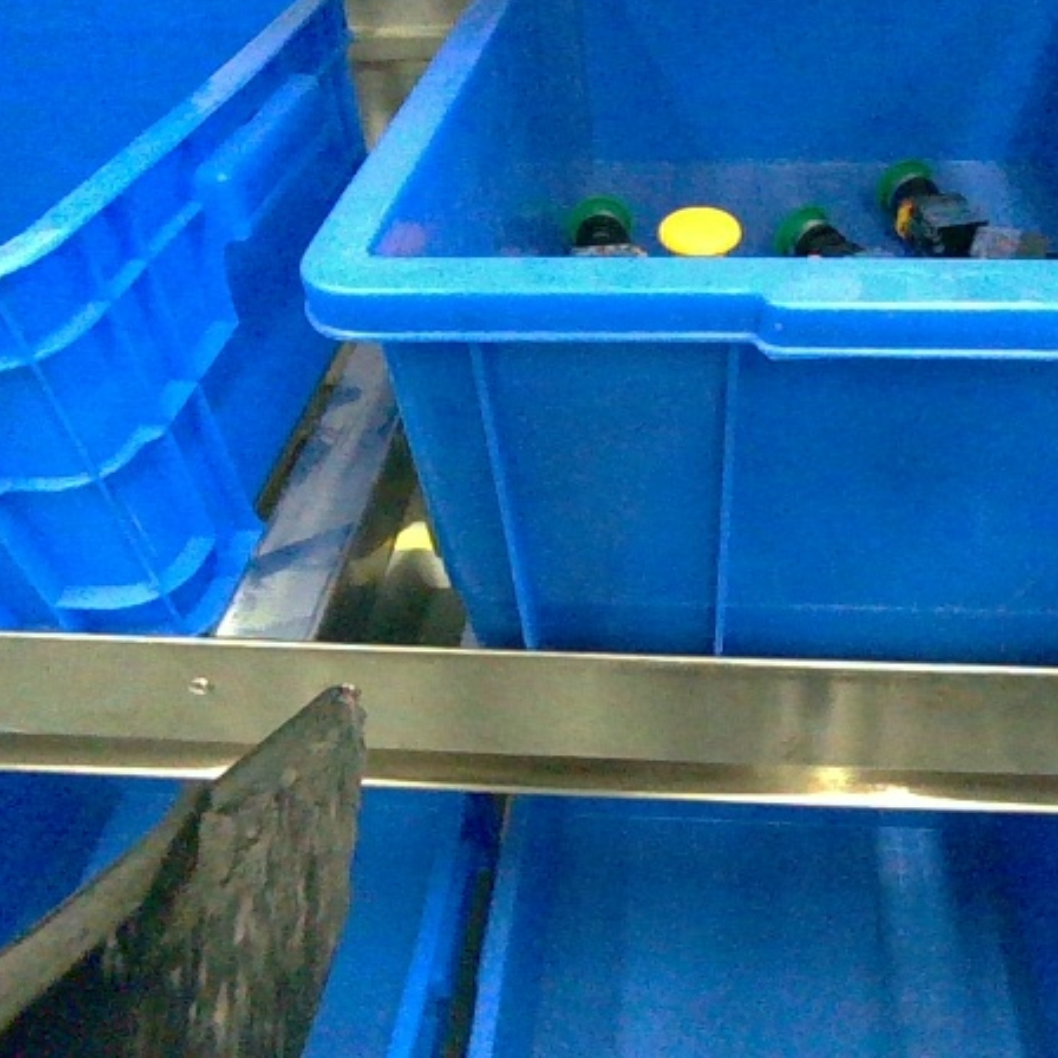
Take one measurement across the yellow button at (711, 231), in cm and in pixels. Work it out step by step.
Physical size ≈ 4.4 cm
Edge pixels: (660, 231), (740, 231)
Size in pixels = 740 - 660 = 80 px
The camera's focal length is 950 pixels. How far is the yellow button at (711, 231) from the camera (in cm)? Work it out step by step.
Distance = focal length · physical size / size in pixels = 950 · 4.4 / 80 = 52.2 cm
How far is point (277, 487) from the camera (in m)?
0.415
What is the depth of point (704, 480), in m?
0.270
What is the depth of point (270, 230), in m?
0.389
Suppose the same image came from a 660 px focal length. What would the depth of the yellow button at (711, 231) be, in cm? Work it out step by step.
Distance = focal length · physical size / size in pixels = 660 · 4.4 / 80 = 36.3 cm
